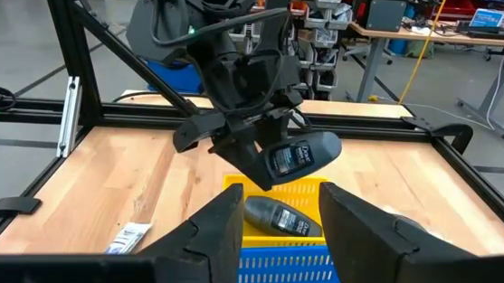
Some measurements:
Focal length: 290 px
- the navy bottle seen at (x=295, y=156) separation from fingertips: 189 millimetres
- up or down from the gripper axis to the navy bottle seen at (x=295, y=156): down
